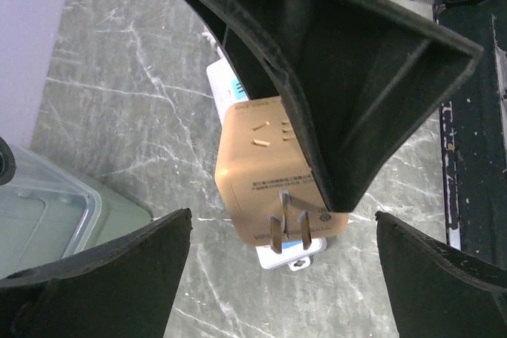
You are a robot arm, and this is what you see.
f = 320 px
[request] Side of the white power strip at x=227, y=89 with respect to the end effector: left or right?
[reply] Should be left.
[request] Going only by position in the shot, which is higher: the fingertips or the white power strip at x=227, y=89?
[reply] In the shot, the white power strip at x=227, y=89 appears higher than the fingertips.
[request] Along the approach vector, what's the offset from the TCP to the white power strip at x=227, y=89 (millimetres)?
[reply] 297 mm ahead.
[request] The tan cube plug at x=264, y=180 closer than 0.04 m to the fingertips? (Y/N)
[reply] Y
